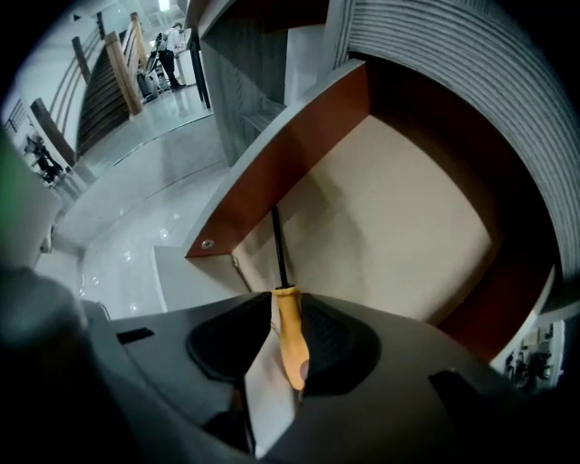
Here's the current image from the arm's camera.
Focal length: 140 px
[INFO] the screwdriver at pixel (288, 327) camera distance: 9.8 cm
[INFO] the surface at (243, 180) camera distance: 8.4 cm
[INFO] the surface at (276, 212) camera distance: 12.1 cm
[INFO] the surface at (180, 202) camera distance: 58.9 cm
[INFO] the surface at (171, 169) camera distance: 57.7 cm
